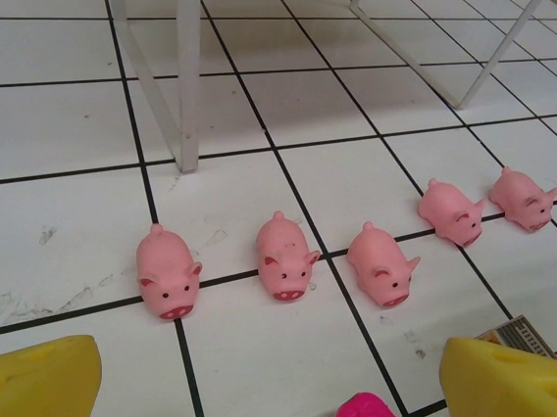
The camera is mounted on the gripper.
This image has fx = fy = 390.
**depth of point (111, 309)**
0.201m

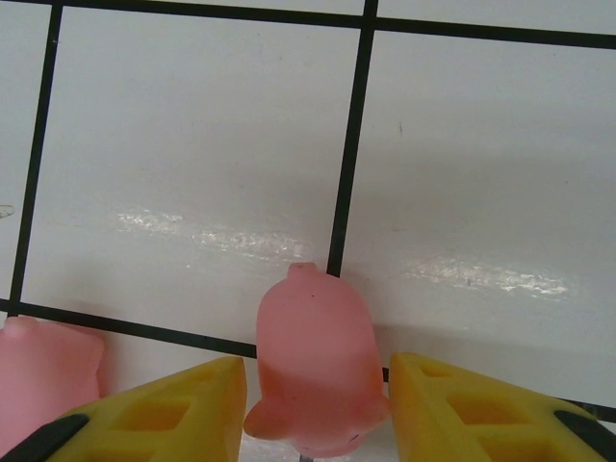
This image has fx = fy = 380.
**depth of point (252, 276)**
0.113m

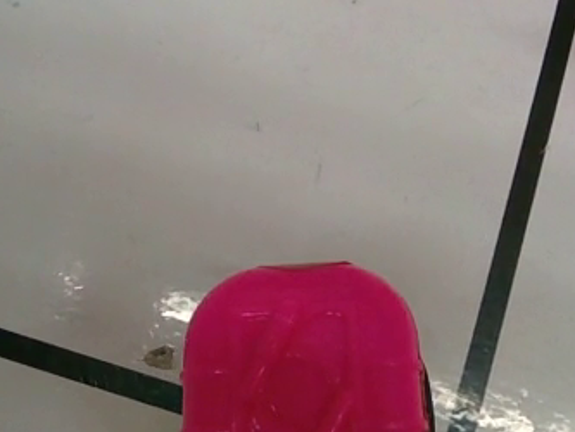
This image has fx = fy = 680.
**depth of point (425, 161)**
0.107m

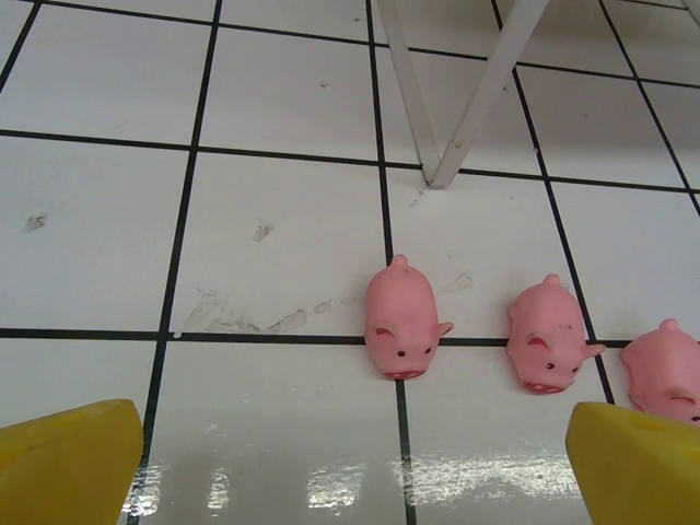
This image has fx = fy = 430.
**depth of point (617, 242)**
0.242m

